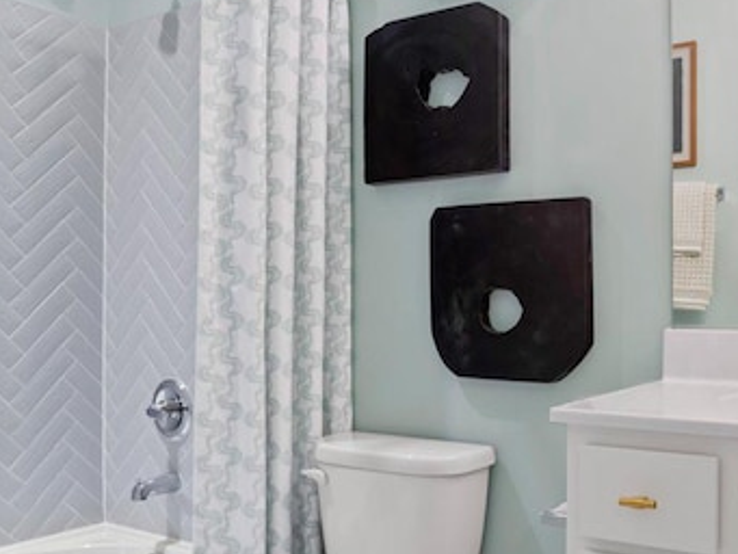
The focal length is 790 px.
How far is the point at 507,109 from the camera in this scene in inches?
73.2

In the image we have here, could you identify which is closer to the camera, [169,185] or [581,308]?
[581,308]

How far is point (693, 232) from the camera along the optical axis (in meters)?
1.63

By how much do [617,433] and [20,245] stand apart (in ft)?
6.17

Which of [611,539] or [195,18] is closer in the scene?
[611,539]

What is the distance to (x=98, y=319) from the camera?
2587 millimetres

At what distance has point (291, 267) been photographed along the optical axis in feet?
6.38

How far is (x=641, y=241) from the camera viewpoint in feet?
5.47

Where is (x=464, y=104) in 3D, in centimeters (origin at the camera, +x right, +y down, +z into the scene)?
(23, -41, 191)

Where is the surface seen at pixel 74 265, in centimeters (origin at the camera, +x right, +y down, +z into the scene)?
(-88, -3, 253)

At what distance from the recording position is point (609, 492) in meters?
1.15

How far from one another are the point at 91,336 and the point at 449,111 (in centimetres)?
136

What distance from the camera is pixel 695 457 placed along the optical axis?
1.07 meters

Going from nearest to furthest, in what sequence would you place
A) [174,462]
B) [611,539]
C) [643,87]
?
[611,539], [643,87], [174,462]

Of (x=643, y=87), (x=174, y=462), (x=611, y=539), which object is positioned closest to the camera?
(x=611, y=539)

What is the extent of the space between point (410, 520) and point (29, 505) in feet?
4.12

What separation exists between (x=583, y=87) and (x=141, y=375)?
61.3 inches

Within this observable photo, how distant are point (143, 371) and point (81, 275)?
1.17 ft

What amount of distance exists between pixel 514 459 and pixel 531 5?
1067 millimetres

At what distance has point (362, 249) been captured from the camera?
2.14 meters

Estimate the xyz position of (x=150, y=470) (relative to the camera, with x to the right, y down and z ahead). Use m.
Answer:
(-0.65, 0.59, 2.44)

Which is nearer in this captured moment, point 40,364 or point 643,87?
point 643,87

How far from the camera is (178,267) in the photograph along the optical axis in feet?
7.91
